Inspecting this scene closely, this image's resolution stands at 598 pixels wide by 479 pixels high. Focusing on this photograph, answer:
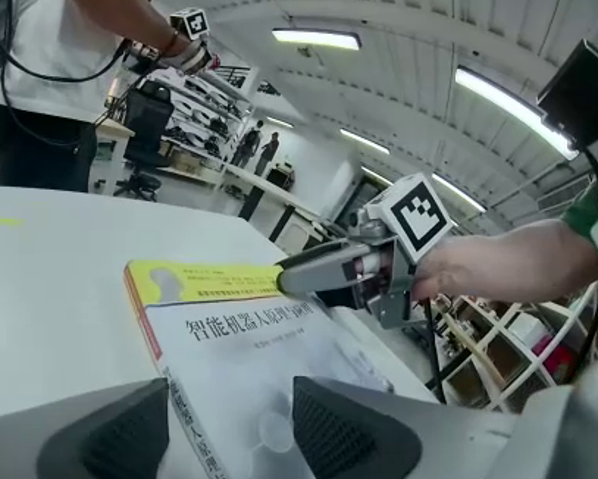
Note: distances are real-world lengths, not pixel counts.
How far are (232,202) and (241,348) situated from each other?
4198mm

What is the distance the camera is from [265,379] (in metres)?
0.122

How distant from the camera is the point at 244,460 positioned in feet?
0.229

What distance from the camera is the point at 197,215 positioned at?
0.347m

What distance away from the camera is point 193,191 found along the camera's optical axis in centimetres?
334.3

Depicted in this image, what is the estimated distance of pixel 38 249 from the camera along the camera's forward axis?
0.300 feet

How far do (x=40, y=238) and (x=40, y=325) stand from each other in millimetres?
96

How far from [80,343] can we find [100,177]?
2859 mm

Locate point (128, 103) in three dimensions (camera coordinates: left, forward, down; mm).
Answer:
(1487, 1561, -1396)

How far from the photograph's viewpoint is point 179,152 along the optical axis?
3.244m

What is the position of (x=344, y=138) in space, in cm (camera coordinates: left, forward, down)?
(-125.9, 584.9, -260.3)

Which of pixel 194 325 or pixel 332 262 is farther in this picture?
pixel 332 262

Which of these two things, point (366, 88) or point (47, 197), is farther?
point (366, 88)

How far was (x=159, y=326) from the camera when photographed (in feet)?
0.340

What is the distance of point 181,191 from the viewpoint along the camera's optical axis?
9.836 ft

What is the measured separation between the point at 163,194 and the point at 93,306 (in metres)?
2.935

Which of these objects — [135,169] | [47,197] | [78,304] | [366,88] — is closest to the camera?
[78,304]

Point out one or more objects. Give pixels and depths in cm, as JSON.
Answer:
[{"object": "yellow-banded book", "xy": [246, 343], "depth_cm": 13.9}]
